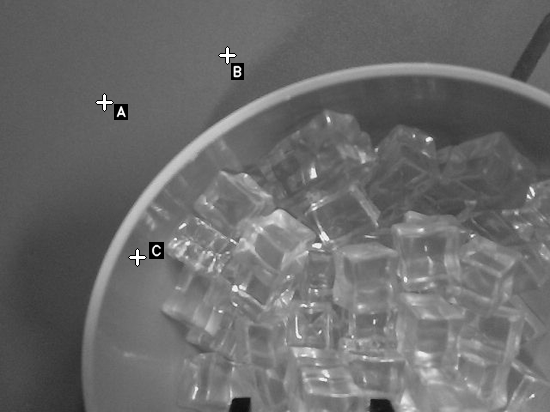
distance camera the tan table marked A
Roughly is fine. The tan table marked A appears at a camera distance of 21 centimeters.
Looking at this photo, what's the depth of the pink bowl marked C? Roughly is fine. The pink bowl marked C is at a depth of 14 centimeters.
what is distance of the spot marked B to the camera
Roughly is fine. From the lens, the spot marked B is about 20 centimeters away.
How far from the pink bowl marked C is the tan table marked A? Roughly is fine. The vector from the tan table marked A to the pink bowl marked C has a length of 11 centimeters.
